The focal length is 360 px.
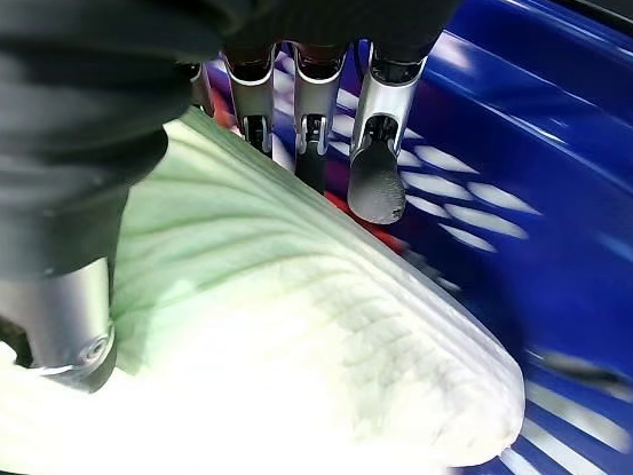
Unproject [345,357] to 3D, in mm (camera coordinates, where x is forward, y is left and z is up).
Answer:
(126, -10, -42)

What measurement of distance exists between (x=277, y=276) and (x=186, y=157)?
45 mm

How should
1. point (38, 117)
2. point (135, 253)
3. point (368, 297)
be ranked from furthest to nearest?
point (368, 297) → point (135, 253) → point (38, 117)

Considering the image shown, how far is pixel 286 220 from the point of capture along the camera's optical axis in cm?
11.7

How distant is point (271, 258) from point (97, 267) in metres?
0.053

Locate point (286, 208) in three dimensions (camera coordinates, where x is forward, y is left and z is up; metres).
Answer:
(0.118, 0.010, 0.009)

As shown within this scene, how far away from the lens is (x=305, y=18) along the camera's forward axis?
7.0 cm

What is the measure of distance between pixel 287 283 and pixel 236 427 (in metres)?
0.053

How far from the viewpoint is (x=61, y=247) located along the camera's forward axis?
0.193ft

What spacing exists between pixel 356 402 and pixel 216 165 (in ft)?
0.312

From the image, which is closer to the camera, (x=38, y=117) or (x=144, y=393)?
(x=38, y=117)

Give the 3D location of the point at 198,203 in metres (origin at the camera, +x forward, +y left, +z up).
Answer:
(0.104, 0.035, 0.010)

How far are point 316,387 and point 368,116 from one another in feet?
0.313

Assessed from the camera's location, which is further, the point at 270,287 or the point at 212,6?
the point at 270,287

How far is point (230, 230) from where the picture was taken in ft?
0.354

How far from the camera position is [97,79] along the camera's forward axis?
0.152 ft

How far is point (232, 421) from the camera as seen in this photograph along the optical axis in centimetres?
11.9

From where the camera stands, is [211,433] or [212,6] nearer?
[212,6]

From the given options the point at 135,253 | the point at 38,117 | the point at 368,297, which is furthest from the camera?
the point at 368,297

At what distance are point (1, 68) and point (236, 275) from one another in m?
0.077

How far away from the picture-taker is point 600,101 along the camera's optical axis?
0.413 ft

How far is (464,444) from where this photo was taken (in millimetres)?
156

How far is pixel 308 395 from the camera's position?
12.3 cm
